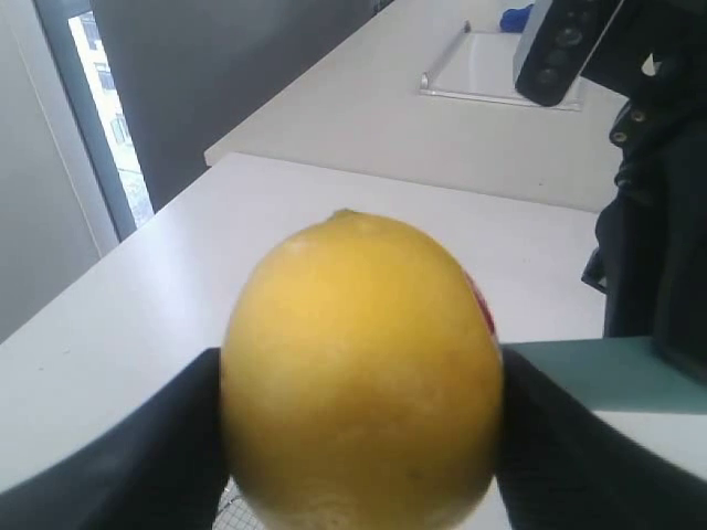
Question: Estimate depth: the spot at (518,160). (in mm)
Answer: 802

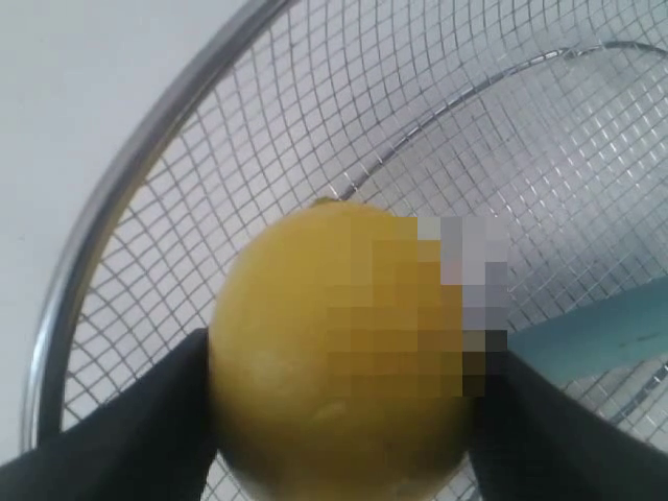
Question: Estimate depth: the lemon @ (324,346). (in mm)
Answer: 90

